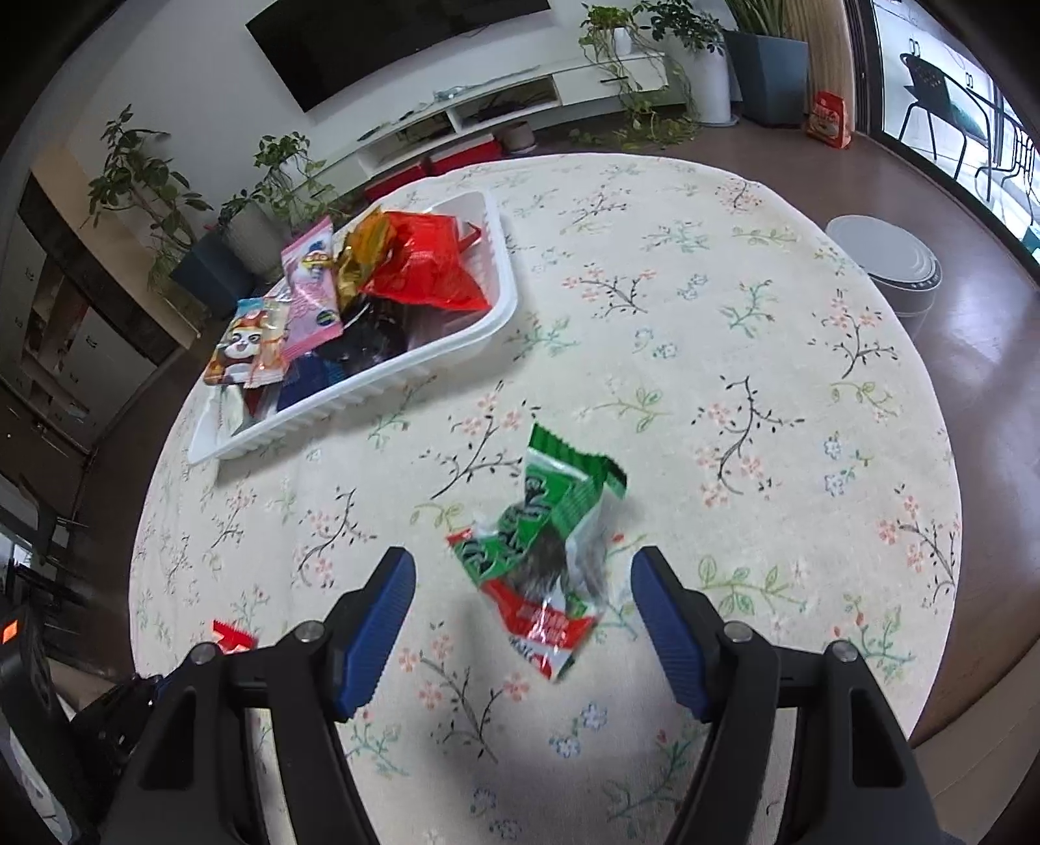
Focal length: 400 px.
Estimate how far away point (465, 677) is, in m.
0.134
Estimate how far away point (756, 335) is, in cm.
16.3
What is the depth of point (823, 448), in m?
0.128
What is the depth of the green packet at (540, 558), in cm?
13.5
